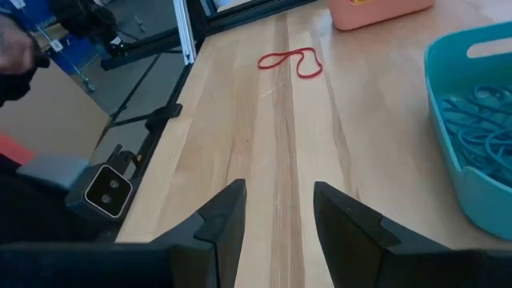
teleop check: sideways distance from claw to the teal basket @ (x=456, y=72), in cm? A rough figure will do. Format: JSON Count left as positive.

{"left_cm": -15}

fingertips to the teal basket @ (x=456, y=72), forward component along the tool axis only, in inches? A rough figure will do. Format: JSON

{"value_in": 5}

